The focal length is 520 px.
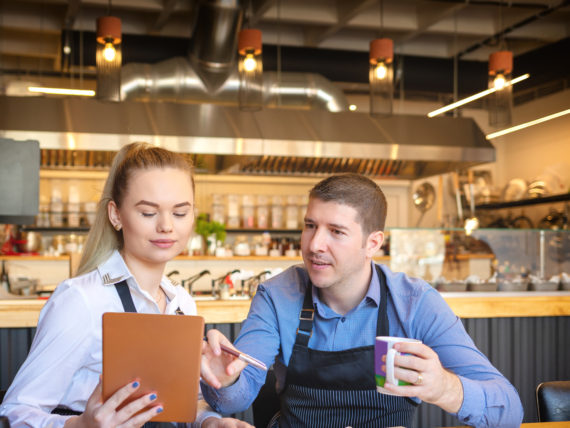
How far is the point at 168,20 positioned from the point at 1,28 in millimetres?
1836

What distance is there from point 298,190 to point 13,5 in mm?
3955

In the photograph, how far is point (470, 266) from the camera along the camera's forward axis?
12.1 ft

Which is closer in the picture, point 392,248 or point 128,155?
point 128,155

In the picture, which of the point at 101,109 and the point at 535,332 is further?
the point at 101,109

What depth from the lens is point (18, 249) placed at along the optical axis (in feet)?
18.6

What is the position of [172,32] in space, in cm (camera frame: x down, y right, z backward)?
(-204, -127, -581)

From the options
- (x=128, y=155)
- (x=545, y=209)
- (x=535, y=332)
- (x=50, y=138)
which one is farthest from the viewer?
(x=545, y=209)

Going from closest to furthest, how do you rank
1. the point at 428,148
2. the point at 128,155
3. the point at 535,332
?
1. the point at 128,155
2. the point at 535,332
3. the point at 428,148

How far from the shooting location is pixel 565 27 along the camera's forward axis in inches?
239

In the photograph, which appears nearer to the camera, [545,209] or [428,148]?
[428,148]

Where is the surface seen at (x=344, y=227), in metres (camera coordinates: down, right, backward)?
(0.04, 0.18, -1.57)

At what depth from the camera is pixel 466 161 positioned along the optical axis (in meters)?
5.55

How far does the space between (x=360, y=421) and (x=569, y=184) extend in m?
5.91

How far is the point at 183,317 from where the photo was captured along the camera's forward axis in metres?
0.88

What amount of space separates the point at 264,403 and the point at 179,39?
4404 millimetres

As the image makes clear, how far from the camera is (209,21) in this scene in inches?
177

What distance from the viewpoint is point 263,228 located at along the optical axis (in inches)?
257

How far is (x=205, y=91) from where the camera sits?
5258 millimetres

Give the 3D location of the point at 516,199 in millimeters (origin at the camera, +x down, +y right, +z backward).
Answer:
(-184, 3023, -7021)

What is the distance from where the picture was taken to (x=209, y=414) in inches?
54.0

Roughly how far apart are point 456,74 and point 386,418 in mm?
5264

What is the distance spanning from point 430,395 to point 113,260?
32.8 inches
